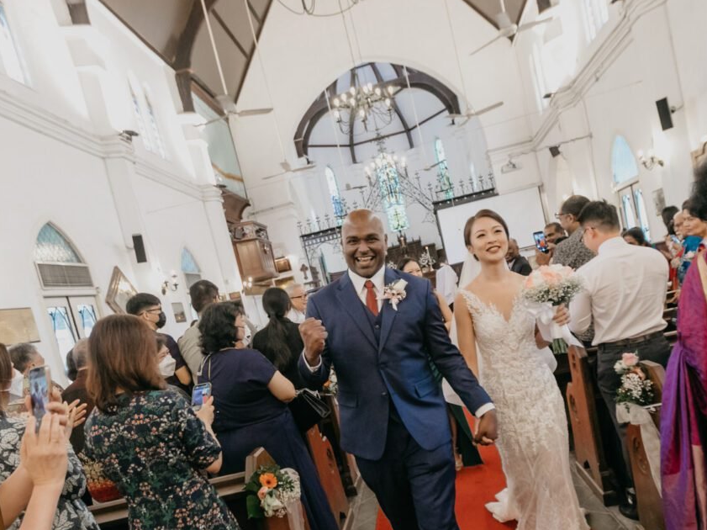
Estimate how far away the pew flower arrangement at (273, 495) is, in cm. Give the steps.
Edges: (245, 490), (300, 490)
Physical size ≈ 25.5 cm
Size in pixels = 300 - 245 = 55 px
Focal length ≈ 580 px
Distance from the camera = focal length × physical size / size in pixels = 580 × 25.5 / 55 = 268.9 cm
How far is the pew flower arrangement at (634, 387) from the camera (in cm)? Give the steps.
Edges: (635, 352), (636, 423)
Physical size ≈ 35.1 cm
Size in pixels = √((636 - 635)² + (423 - 352)²) = 71 px
Distance from the camera = focal length × physical size / size in pixels = 580 × 35.1 / 71 = 286.7 cm
